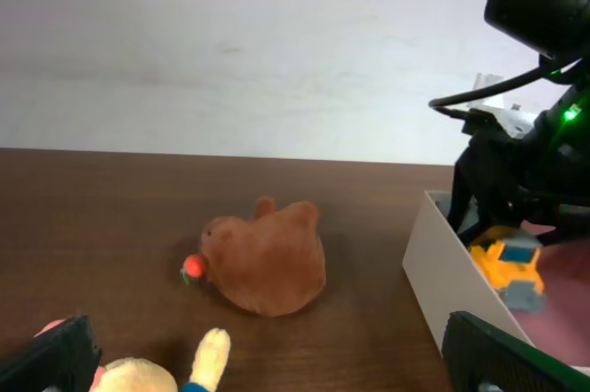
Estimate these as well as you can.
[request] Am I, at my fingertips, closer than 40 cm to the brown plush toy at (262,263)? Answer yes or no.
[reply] yes
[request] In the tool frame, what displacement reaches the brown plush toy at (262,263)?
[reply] 0.9 cm to the left; 10.2 cm down; 17.5 cm forward
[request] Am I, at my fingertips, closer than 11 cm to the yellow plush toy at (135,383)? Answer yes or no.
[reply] no
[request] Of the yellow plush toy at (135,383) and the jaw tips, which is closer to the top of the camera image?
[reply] the jaw tips
